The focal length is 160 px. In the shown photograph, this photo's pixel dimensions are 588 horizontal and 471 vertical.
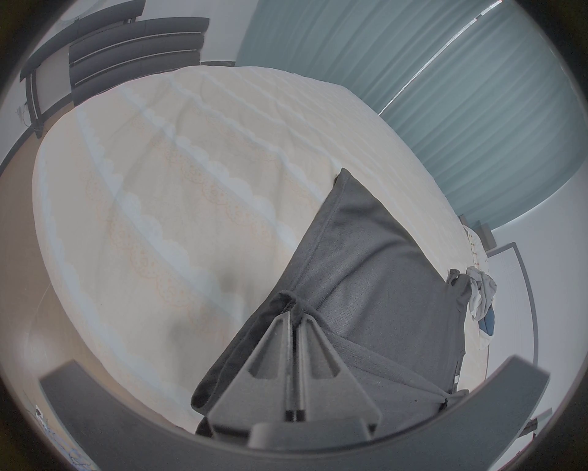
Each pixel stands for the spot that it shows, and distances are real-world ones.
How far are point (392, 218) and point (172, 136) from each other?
317 mm

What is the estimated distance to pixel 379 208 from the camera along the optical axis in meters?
0.221

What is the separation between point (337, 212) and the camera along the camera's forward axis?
0.179 metres

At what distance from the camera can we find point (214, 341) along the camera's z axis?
0.088 metres

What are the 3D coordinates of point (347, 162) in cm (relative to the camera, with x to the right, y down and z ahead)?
(9.5, -12.9, 25.5)

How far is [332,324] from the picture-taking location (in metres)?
0.124

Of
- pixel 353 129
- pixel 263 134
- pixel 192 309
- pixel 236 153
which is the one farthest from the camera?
pixel 353 129

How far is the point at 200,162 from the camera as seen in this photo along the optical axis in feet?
0.429

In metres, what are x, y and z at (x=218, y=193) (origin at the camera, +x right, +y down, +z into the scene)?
(-0.066, -0.037, 0.129)

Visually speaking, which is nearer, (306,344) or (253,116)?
(306,344)

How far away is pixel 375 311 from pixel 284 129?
10.77 inches

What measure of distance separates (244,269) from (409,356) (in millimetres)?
232

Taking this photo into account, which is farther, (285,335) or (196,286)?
(196,286)

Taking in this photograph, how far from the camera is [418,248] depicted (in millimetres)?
252

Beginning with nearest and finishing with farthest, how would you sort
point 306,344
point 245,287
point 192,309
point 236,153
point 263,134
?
point 306,344, point 192,309, point 245,287, point 236,153, point 263,134

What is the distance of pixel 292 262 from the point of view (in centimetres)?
13.7

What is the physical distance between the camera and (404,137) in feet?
3.391

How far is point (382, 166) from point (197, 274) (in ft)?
1.398

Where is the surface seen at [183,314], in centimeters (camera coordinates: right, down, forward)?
(-7.3, 5.2, 8.6)

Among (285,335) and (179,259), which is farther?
(179,259)

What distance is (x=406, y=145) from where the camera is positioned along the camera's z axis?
858mm

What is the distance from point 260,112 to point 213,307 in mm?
275

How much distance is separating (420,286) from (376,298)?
0.434 ft
